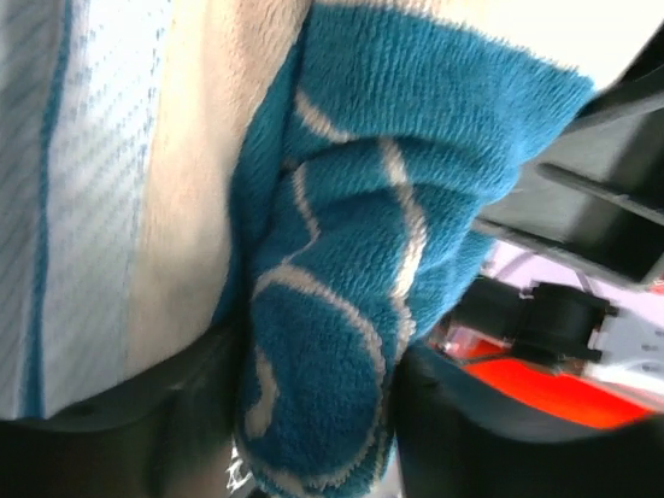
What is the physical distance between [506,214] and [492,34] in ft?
0.199

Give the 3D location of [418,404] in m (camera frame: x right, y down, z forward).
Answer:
(0.017, 0.030, 0.091)

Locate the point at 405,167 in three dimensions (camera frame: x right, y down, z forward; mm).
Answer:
(16, -18, 105)

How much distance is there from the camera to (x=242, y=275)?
13.4cm

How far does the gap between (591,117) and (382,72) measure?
6.7 centimetres

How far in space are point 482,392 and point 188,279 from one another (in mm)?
71

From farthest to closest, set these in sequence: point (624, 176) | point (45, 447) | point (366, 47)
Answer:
point (624, 176), point (366, 47), point (45, 447)

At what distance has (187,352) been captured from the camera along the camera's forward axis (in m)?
0.104

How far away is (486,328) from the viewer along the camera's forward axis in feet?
1.623

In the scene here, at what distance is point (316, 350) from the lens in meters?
0.107

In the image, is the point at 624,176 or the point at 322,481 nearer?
the point at 322,481

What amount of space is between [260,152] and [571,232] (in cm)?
10.1

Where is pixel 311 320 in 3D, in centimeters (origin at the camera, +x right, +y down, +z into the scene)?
(-0.5, 1.7, 10.9)

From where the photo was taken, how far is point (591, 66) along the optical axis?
106mm

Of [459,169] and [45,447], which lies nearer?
[45,447]

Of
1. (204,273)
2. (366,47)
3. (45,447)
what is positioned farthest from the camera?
(204,273)

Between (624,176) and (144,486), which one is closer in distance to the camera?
(144,486)

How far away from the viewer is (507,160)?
104mm

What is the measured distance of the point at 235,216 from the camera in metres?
0.124

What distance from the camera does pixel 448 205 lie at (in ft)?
0.351

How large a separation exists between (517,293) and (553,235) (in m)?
0.367

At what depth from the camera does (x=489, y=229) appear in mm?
142

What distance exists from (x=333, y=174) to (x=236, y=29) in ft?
0.122
